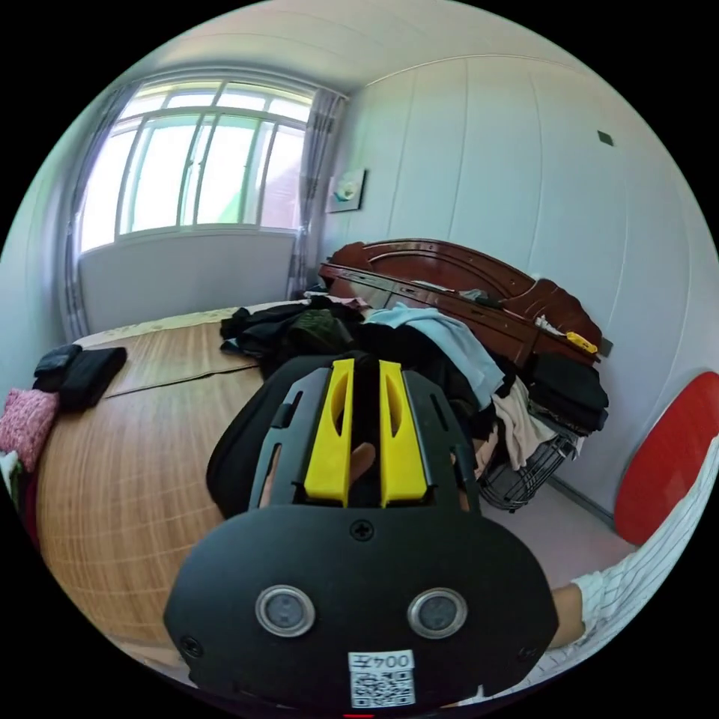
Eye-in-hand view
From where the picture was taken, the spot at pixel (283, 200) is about 80.8 inches away.
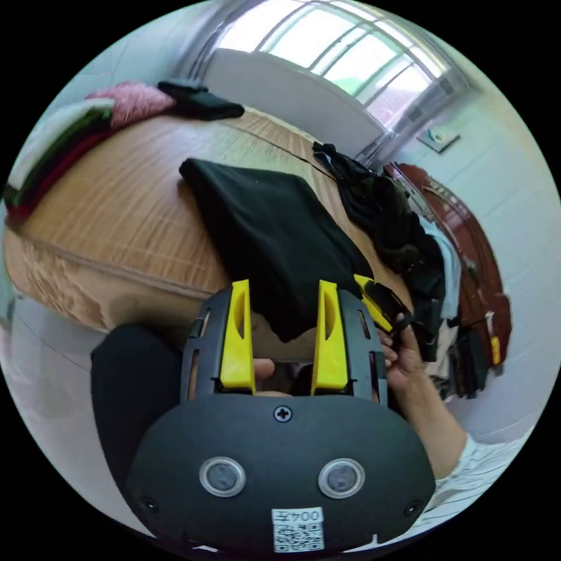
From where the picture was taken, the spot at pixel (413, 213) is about 25.0 inches away.
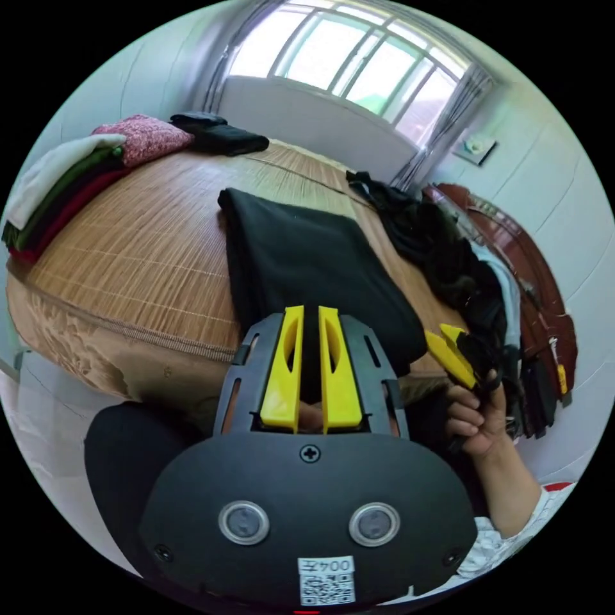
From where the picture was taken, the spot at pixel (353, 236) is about 14.2 inches away.
